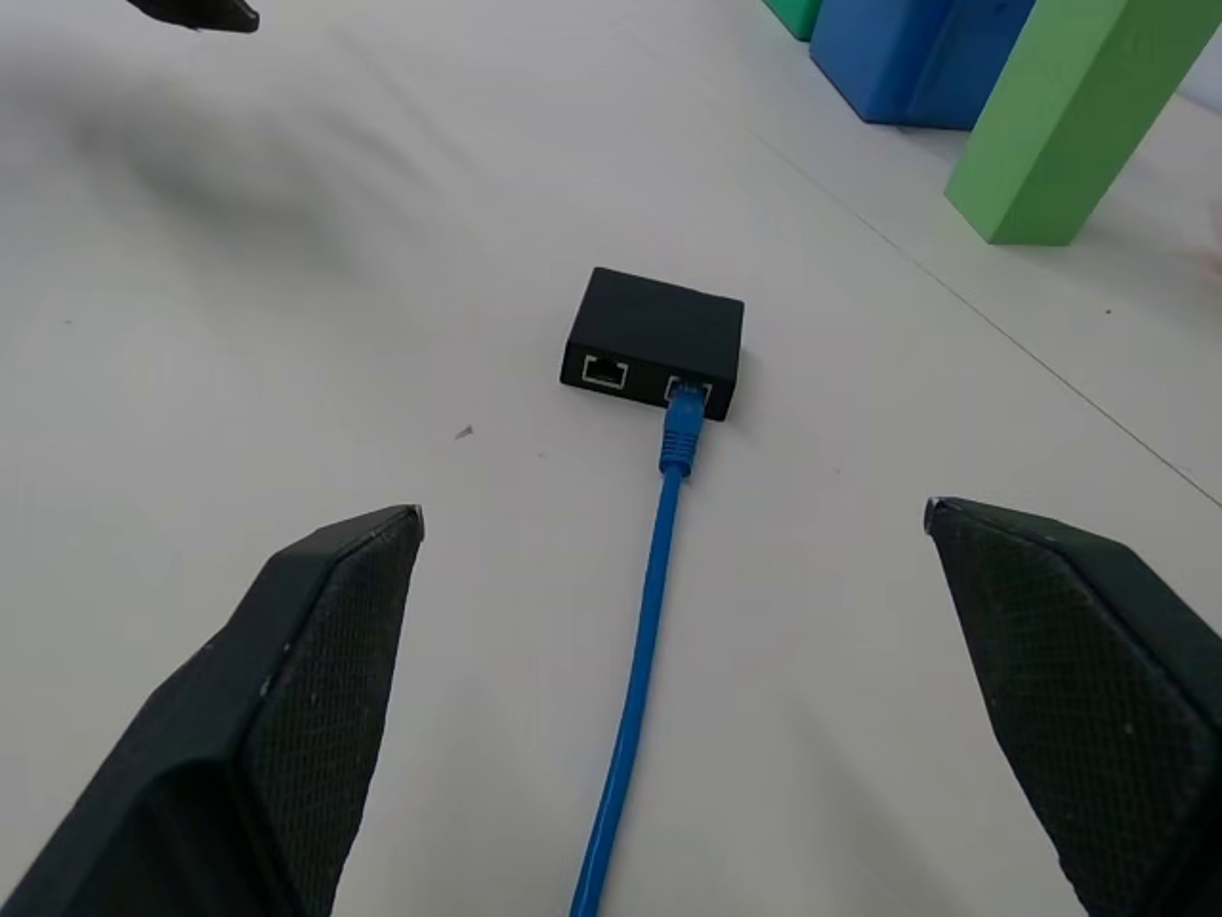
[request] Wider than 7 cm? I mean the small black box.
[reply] no
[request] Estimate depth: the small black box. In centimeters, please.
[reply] Around 24.3 cm.
